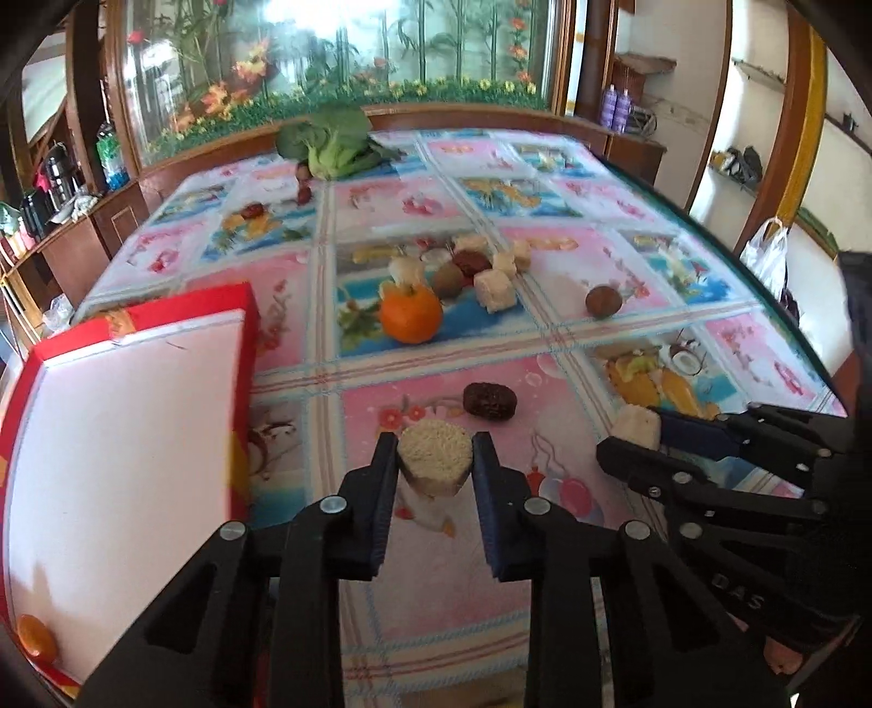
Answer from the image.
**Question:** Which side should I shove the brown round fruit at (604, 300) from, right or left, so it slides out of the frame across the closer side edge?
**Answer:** Left.

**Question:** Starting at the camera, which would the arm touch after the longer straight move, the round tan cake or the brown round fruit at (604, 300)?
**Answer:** The brown round fruit.

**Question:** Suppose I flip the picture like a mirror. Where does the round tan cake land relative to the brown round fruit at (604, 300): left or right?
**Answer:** Right.

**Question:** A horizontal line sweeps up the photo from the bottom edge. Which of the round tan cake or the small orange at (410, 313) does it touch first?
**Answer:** The round tan cake.

